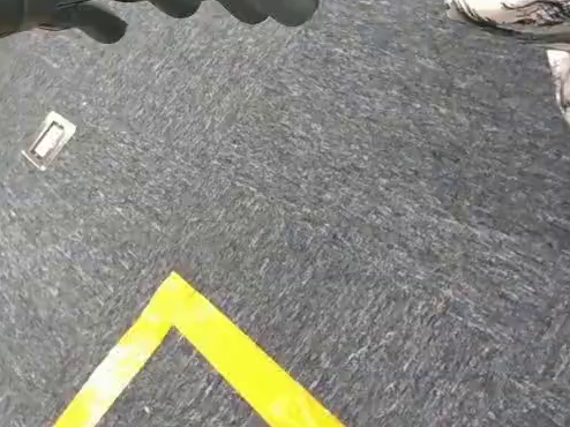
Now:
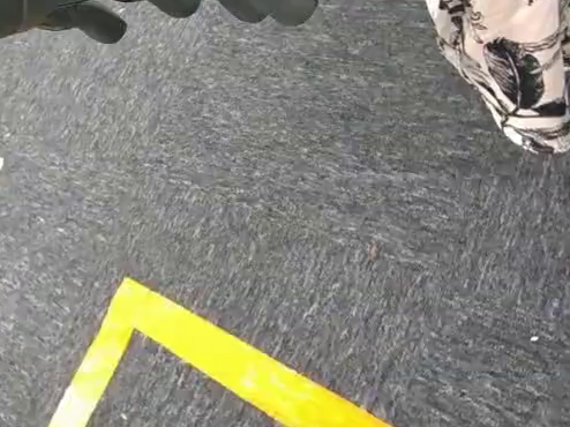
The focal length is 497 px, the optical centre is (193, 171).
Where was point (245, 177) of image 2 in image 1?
[314, 196]
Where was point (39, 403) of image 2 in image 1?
[69, 374]
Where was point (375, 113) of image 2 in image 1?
[471, 157]
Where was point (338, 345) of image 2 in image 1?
[381, 397]
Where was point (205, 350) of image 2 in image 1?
[240, 365]
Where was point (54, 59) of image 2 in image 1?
[142, 36]
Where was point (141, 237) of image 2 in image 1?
[196, 234]
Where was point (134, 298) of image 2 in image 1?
[177, 294]
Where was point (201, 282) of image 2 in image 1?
[248, 294]
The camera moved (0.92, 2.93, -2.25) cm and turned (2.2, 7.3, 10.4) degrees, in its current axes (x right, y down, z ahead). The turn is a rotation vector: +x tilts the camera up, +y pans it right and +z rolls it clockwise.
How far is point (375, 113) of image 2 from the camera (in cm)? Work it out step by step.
Same point in image 1: (471, 157)
Lens distortion: small
Corrected for the turn = (471, 157) rotated by (-2.2, -7.3, -10.4) degrees = (388, 135)
Disparity in y = 135 - 113 = 22 px
Pixels from centre = 135 - 171 = -36 px
Depth = (focal length · move down - pixels from centre · move ahead) / disparity = (497 · 2.93 - (-36) · (-2.25)) / 22 = (1456.21 - 81) / 22 = 1375.21 / 22 = 62.5 cm
